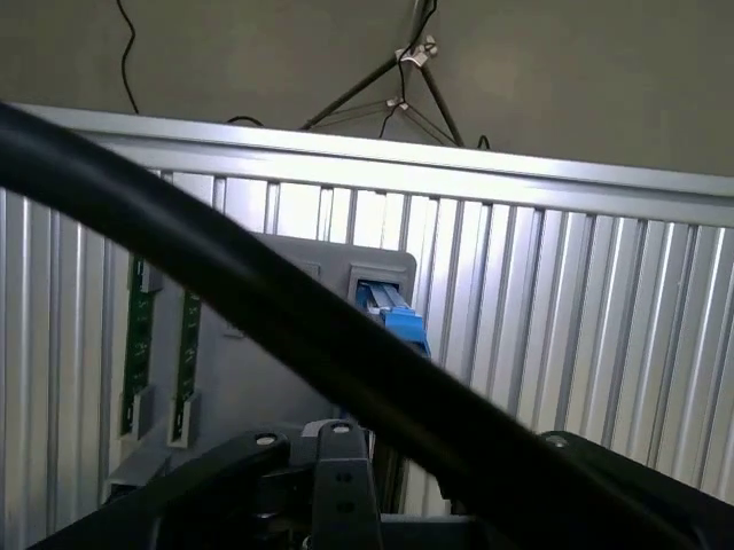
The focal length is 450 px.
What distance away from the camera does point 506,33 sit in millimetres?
1158

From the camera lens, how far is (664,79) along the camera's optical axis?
1180 millimetres

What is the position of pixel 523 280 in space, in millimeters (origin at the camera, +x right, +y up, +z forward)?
(120, 0, 345)

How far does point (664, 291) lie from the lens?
1.146 ft

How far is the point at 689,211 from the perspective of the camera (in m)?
0.344

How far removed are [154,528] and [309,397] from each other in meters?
0.274

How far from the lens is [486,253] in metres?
0.342

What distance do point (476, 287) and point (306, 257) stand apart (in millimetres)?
130

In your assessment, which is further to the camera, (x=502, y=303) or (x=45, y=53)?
(x=45, y=53)

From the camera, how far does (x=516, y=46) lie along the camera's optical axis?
45.72 inches

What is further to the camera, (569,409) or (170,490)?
(569,409)

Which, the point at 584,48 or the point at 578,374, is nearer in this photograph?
the point at 578,374

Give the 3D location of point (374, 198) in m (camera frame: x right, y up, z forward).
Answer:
(0.006, 0.060, 0.336)

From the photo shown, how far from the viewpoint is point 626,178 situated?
339 millimetres

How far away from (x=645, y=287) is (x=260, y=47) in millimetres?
1079

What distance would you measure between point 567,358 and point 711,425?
0.445 feet

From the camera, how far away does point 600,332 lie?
0.351 metres

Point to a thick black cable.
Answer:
(231,298)
